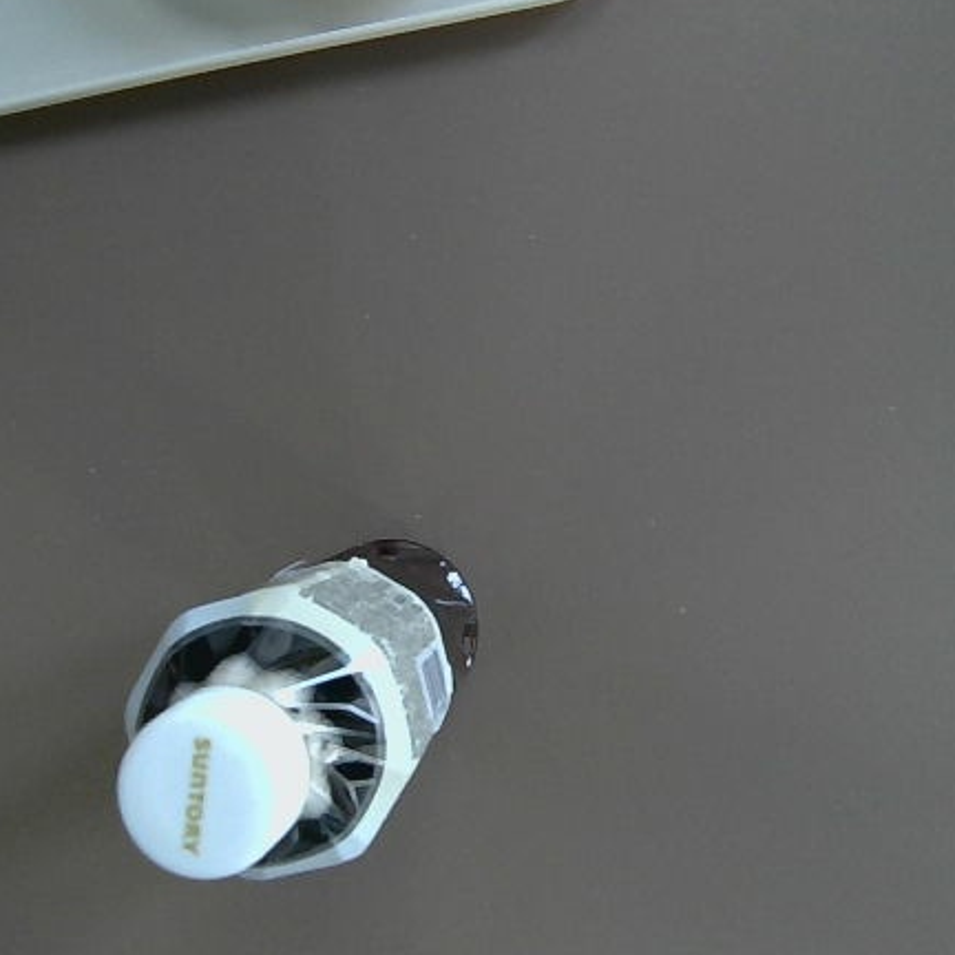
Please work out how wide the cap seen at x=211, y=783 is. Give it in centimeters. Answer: 3.6 cm
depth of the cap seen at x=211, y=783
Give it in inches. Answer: 7.2 in
